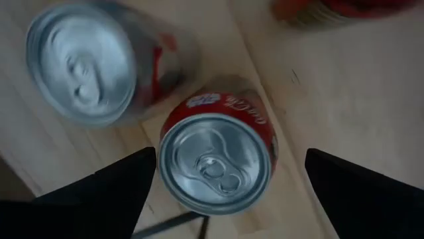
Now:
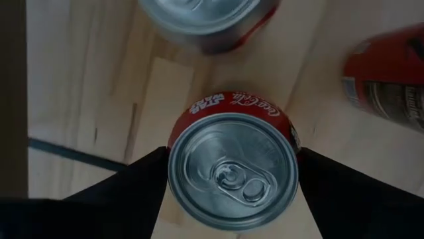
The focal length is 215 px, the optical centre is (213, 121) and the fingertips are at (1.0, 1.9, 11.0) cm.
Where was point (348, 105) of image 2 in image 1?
[306, 34]
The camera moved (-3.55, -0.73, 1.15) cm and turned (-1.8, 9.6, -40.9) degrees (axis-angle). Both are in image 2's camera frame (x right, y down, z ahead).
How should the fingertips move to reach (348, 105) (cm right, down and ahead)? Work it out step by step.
Same point in image 1: (306, 34)
Lens distortion: small
Without the rotation = (306, 34) rotated by (1.8, -9.6, 40.9) degrees = (302, 99)
Shift in x = 302 - 348 = -46 px
Pixels from centre = 302 - 213 = 89 px
Depth = (focal length * move right - pixels from centre * move ahead) / shift = (215 * (-3.55) - 89 * 1.15) / (-46) = (-763.25 - 102.35) / (-46) = -865.6 / (-46) = 18.8 cm
Right of the camera = (x - centre x) * depth / focal length = (348 - 213) * 18.8 / 215 = 11.8 cm
Down from the camera = (y - centre y) * depth / focal length = (105 - 121) * 18.8 / 215 = -1.4 cm
From the fingertips = (right, down, depth) - fingertips = (11.8, -1.4, 18.8) - (1.0, 1.9, 11.0) = (10.8, -3.3, 7.8) cm
Would the fingertips close on that exact spot? no
